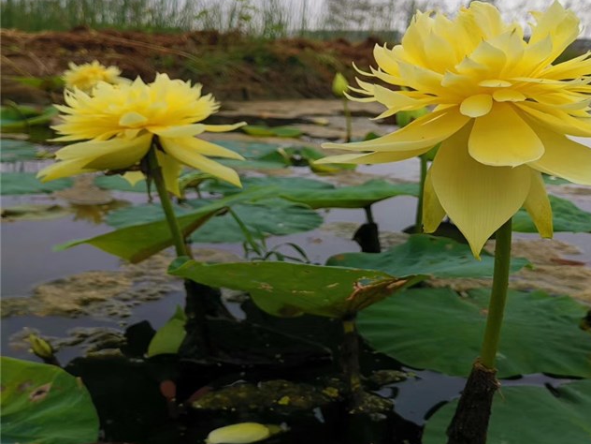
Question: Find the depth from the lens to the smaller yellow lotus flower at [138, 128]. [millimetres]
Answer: 678 millimetres

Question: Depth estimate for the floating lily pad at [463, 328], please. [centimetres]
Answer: 71.3 centimetres

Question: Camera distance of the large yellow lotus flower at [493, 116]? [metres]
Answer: 0.480 metres

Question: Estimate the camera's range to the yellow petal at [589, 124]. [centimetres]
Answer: 48.7 centimetres

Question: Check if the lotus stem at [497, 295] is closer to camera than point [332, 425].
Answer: yes

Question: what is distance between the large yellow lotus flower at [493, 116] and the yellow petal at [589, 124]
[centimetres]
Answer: 5.2 centimetres

